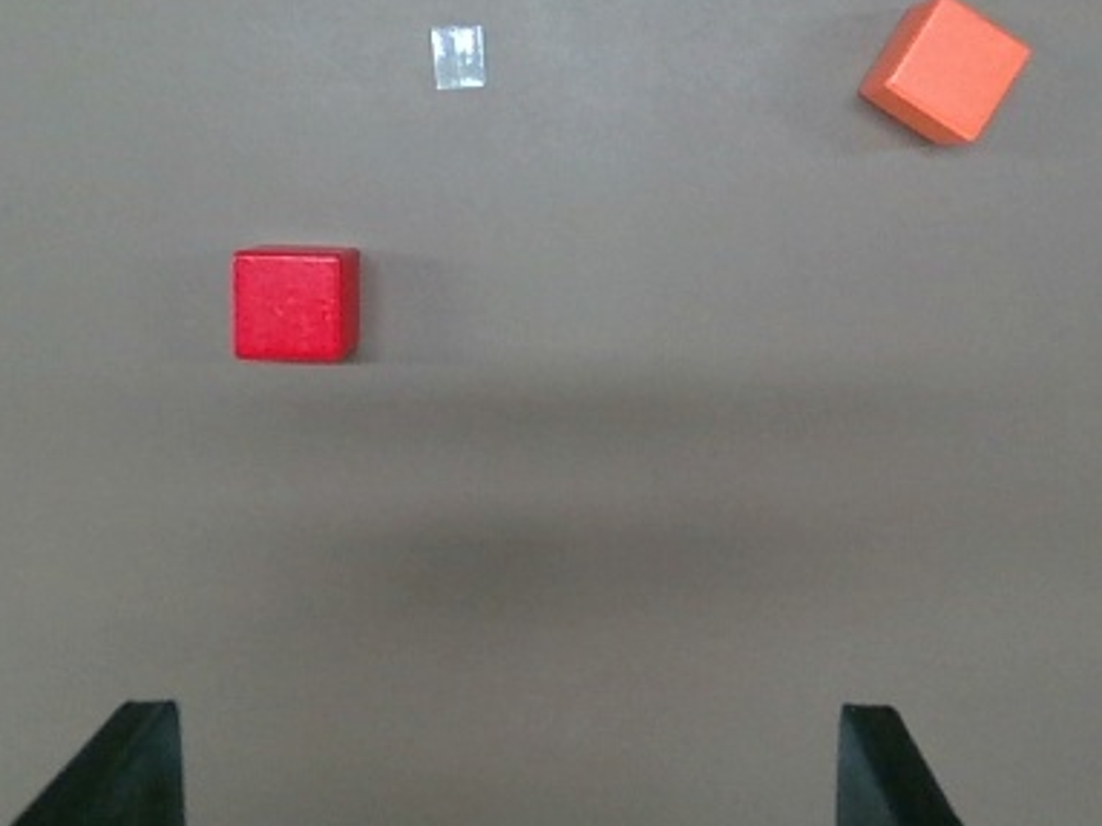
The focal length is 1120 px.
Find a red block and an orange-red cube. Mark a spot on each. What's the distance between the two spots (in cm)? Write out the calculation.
Red block: pixel (292, 295), depth ≈ 50.1 cm
Orange-red cube: pixel (942, 73), depth ≈ 50.0 cm
Difference in the image plane ≈ 30.9 cm
Depth difference = 50.1 - 50.0 = 0.1 cm
Total distance = sqrt(difference in the image plane^2 + depth difference^2) = sqrt(30.9^2 + 0.1^2) = 30.9 cm
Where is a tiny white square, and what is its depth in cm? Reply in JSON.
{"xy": [464, 38], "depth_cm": 54.0}
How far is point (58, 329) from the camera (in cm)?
55.3
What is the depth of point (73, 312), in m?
0.552
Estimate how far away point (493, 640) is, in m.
0.577
